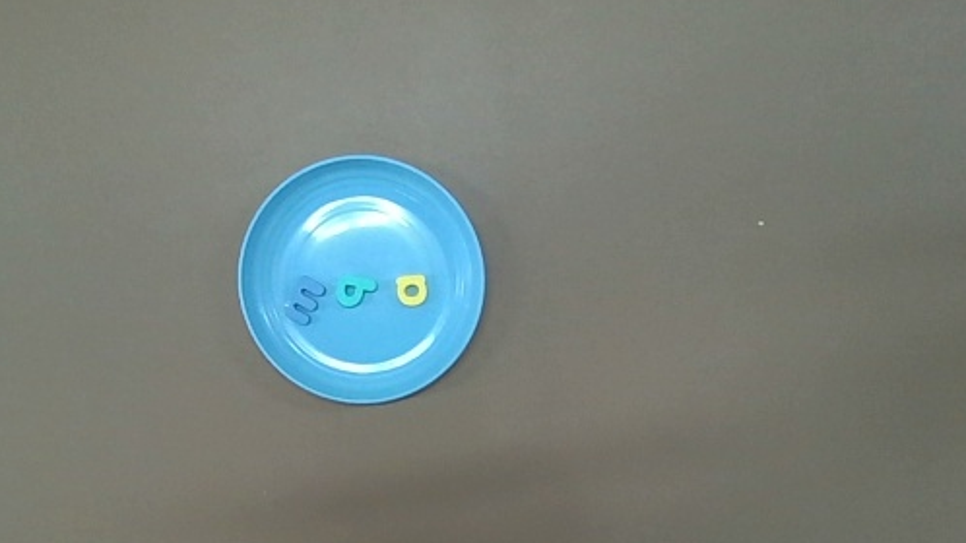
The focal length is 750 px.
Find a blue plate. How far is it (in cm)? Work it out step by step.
Pixel: (363, 274)
Opposite edges: (361, 156), (361, 402)
Size in pixels = 402 - 156 = 246 px
Physical size ≈ 19.7 cm
Depth = focal length * physical size / size in pixels = 750 * 19.7 / 246 = 60.1 cm
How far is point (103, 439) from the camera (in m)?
0.653
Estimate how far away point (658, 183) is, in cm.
60.9
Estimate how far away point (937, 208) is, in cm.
60.7
